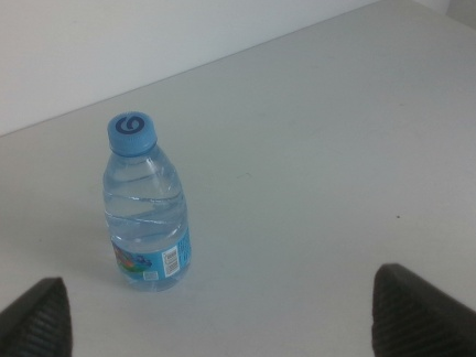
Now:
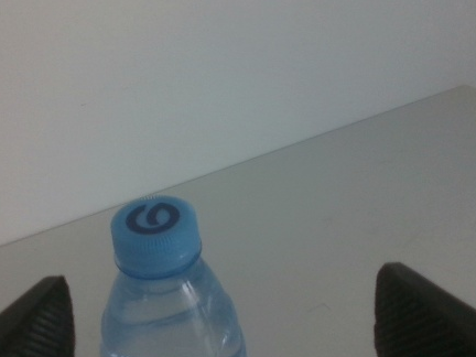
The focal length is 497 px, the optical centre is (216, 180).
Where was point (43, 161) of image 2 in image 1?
[43, 68]
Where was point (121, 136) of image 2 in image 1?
[102, 45]
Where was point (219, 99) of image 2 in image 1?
[180, 12]
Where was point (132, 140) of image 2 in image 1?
[111, 49]
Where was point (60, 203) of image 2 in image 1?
[58, 100]
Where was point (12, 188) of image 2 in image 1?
[22, 90]
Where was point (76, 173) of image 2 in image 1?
[69, 76]
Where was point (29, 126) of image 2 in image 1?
[31, 42]
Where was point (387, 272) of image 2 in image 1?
on the gripper
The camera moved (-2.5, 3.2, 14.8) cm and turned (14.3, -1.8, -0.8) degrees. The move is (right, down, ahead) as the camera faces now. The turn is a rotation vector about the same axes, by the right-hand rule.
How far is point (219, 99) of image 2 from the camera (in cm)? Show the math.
Same point in image 1: (180, 12)
Lens distortion: small
Without the rotation = (180, 12) rotated by (-14.3, 1.8, 0.8) degrees = (199, 142)
Parallax in y = 142 - 99 = 43 px
Pixels from centre = 142 - 180 = -38 px
Depth = (focal length * move down - pixels from centre * move ahead) / parallax = (497 * 3.2 - (-38) * 14.8) / 43 = (1590.4 - (-562.4)) / 43 = 2152.8 / 43 = 50.1 cm
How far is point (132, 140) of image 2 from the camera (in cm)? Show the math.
Same point in image 1: (111, 49)
Lens distortion: small
Without the rotation = (111, 49) rotated by (-14.3, 1.8, 0.8) degrees = (131, 175)
Parallax in y = 175 - 140 = 35 px
Pixels from centre = 175 - 180 = -5 px
Depth = (focal length * move down - pixels from centre * move ahead) / parallax = (497 * 3.2 - (-5) * 14.8) / 35 = (1590.4 - (-74)) / 35 = 1664.4 / 35 = 47.6 cm
